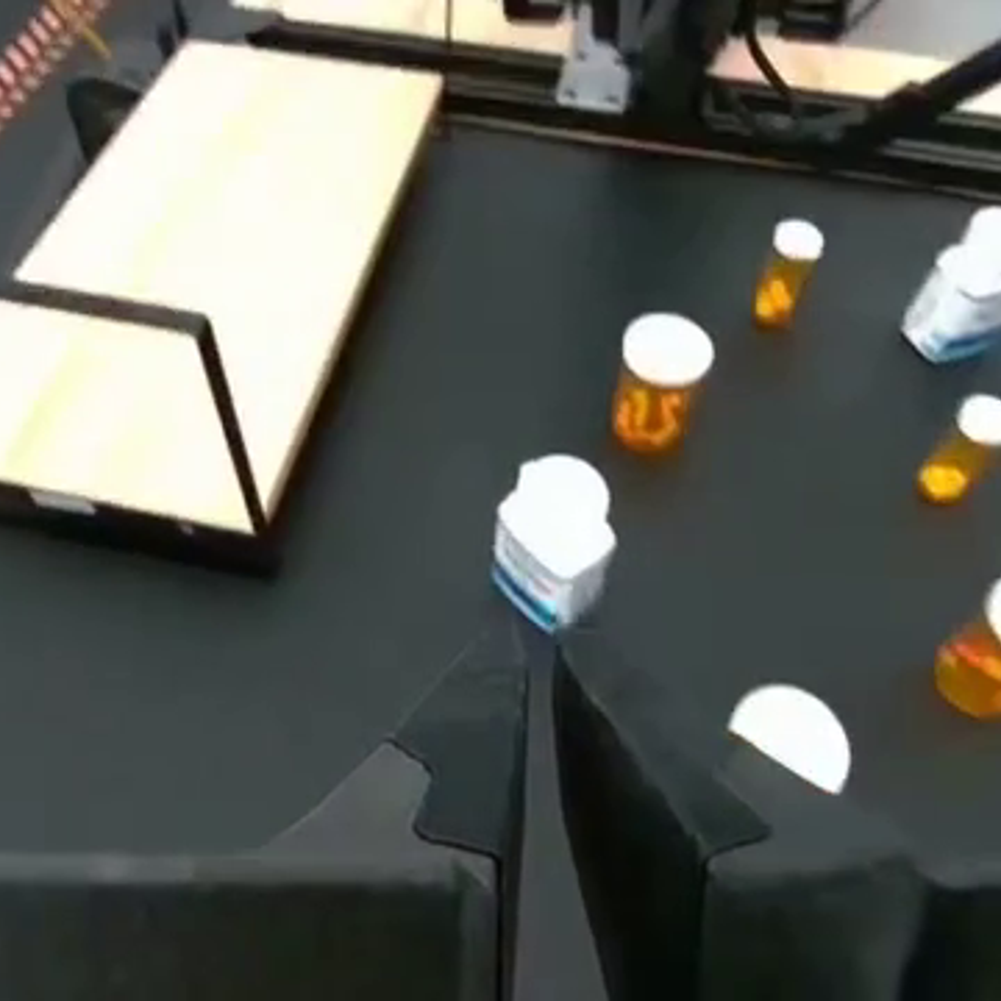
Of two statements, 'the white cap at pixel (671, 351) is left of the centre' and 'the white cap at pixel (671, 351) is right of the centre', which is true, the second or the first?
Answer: the second
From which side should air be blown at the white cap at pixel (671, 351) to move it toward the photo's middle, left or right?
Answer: right
